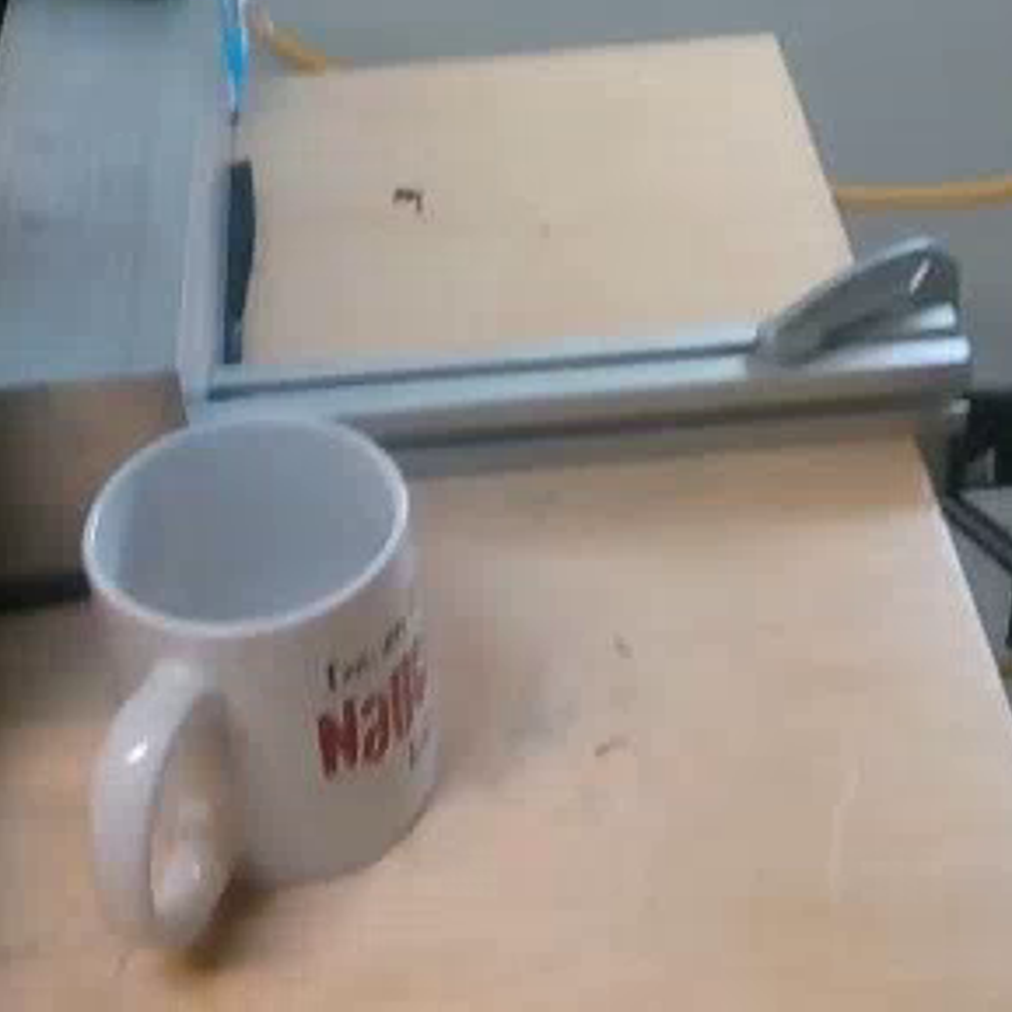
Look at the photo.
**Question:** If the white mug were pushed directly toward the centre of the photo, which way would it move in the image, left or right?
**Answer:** right

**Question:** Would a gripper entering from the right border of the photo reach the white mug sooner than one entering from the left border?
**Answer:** no

